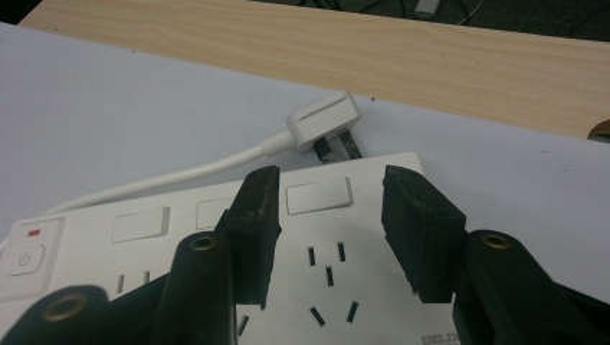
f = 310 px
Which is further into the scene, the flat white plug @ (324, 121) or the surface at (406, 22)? The surface at (406, 22)
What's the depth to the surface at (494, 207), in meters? Roughly 0.149 meters
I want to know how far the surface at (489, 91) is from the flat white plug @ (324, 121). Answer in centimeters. Roughly 12.9 centimeters
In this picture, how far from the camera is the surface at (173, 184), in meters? Roughly 0.179 meters
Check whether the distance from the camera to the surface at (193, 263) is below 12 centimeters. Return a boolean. True
